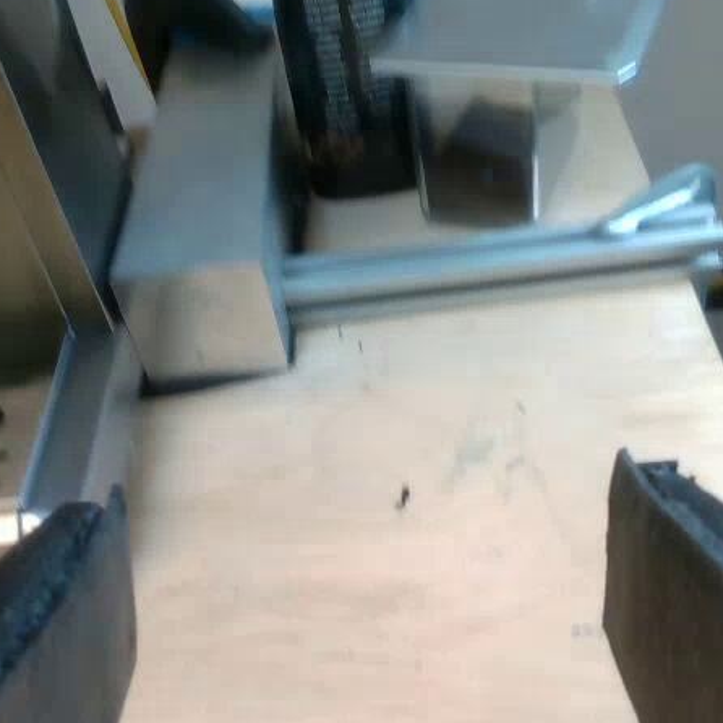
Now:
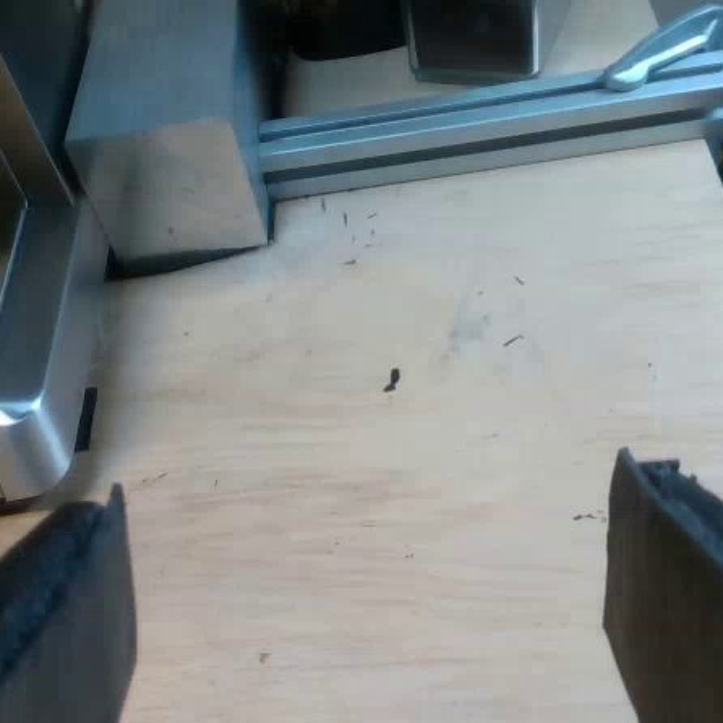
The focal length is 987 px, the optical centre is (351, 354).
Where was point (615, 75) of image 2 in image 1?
[608, 226]
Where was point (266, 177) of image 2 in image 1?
[289, 308]
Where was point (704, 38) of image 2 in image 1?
[688, 194]
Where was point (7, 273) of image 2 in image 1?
[51, 392]
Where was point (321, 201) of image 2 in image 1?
[338, 330]
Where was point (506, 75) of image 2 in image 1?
[509, 221]
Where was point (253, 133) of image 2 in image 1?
[279, 270]
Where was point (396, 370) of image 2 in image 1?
[406, 489]
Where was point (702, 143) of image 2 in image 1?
[689, 286]
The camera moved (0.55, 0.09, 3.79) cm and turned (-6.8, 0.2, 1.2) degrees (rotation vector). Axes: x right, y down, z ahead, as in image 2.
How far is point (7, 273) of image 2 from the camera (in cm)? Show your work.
Same point in image 1: (51, 392)
Lens distortion: small
Without the rotation = (51, 392) rotated by (6.8, -0.2, -1.2) degrees = (46, 281)
Disparity in x = 46 - 7 = 39 px
Pixels from centre = 46 - 351 = -305 px
Depth = (focal length * move right - pixels from centre * move ahead) / disparity = (987 * 0.55 - (-305) * 3.79) / 39 = (542.85 - (-1155.95)) / 39 = 1698.8 / 39 = 43.6 cm
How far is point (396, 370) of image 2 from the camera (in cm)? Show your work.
Same point in image 1: (406, 489)
Lens distortion: small
Without the rotation = (406, 489) rotated by (6.8, -0.2, -1.2) degrees = (404, 370)
Disparity in x = 404 - 396 = 8 px, too small to triangulate
Depth by eye: about 43.8 cm
